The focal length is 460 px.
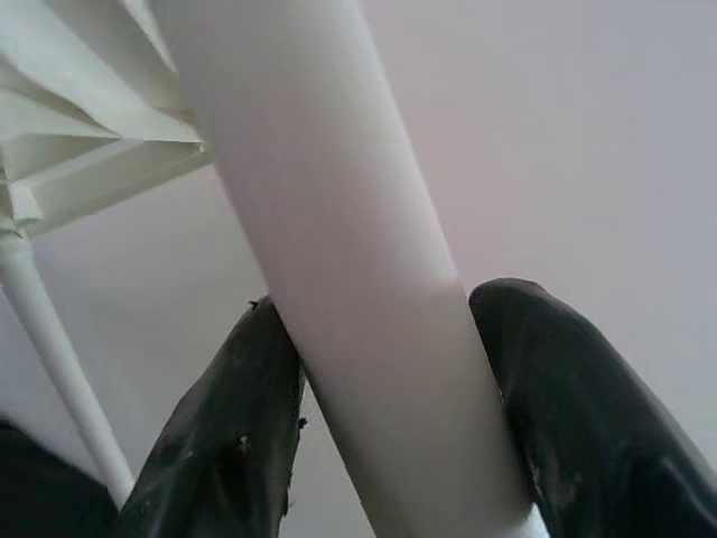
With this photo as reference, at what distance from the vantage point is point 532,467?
67mm

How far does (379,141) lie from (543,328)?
38mm

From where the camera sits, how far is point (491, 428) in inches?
2.86

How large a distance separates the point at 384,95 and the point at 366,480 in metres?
0.065

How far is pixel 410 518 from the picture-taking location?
2.92 inches

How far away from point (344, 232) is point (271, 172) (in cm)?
1.4

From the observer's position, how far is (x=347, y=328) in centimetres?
7.2

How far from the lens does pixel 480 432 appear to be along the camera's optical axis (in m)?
0.072

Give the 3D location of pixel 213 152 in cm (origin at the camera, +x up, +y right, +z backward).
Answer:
(1.8, -2.4, -7.4)

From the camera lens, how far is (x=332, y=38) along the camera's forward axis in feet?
0.220

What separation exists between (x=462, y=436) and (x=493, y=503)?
12 mm

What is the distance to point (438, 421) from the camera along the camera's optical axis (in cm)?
7.1

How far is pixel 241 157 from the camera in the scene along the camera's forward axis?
70mm

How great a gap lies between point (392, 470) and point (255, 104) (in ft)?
0.201

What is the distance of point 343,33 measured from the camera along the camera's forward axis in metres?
0.068

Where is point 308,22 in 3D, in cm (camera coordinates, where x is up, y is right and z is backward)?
(3.5, -0.7, -6.6)

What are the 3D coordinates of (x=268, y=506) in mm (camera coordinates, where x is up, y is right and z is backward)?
(-35, -13, -65)
